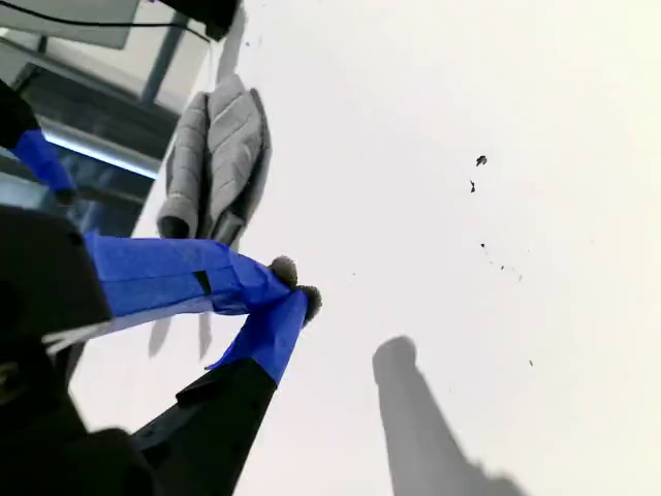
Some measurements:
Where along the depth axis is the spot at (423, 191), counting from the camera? 164 millimeters.
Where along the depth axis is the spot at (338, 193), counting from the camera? 215 millimeters.
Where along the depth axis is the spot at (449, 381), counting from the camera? 131 millimeters.
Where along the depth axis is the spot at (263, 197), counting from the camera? 297 millimeters.
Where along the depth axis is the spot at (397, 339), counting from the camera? 154 millimeters.
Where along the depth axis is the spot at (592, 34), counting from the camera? 124 millimeters.
